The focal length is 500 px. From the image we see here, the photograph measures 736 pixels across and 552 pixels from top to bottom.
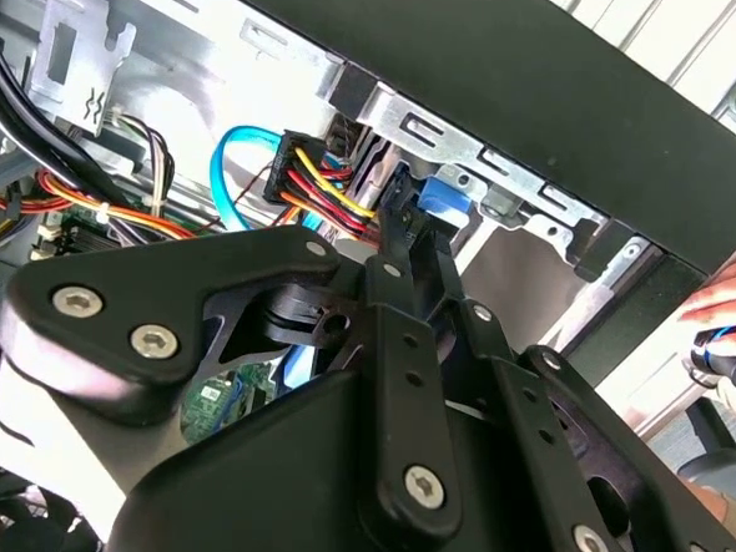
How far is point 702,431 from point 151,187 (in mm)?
817

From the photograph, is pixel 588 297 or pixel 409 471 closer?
pixel 409 471

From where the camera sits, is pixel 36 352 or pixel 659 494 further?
pixel 659 494

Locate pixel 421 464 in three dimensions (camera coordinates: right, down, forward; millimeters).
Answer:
(7, 26, 68)

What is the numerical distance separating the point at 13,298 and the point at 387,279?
7.3 cm

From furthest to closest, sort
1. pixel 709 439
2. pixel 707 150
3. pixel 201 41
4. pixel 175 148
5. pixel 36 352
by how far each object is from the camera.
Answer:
pixel 709 439 → pixel 175 148 → pixel 201 41 → pixel 707 150 → pixel 36 352

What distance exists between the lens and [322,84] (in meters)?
0.131

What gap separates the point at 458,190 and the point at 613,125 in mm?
47

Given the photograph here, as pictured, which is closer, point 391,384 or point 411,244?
point 391,384

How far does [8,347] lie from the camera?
0.222 ft

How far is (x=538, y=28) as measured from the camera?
0.118 m

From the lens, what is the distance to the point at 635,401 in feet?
1.374

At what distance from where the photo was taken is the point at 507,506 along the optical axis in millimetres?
77

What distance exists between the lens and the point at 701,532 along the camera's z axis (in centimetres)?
8.3

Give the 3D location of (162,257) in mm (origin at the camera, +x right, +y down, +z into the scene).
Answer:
(-36, -3, 87)

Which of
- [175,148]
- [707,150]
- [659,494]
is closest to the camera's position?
[659,494]

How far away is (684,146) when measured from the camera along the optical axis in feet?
0.435

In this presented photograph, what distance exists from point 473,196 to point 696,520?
10.1 cm

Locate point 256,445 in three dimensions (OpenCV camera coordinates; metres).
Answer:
(-0.015, 0.023, 0.067)

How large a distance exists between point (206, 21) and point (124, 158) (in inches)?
8.31

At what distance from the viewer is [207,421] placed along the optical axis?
404mm

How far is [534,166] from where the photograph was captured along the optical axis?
13.5cm

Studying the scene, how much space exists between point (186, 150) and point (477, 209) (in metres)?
0.216
